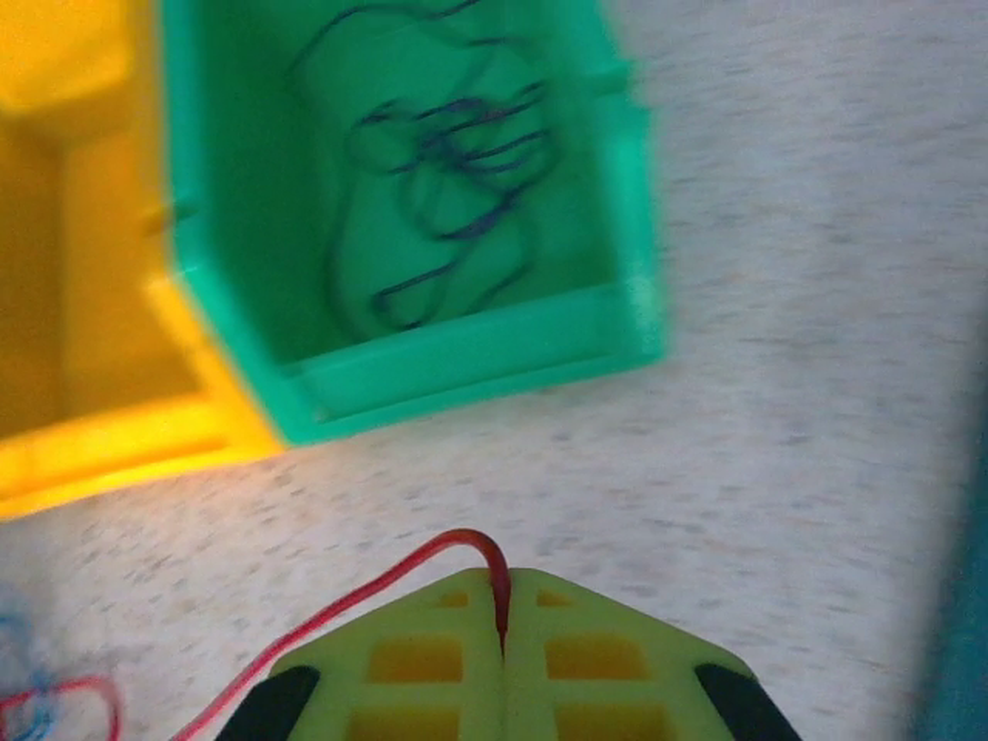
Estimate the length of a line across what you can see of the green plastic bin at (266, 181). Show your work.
True span ≈ 12.1 cm
Edge pixels: (175, 225), (656, 195)
Span in pixels = sqrt((656 - 175)^2 + (225 - 195)^2) = 482 px
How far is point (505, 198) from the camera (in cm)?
22.2
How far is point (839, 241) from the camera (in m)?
0.20
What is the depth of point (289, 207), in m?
0.21
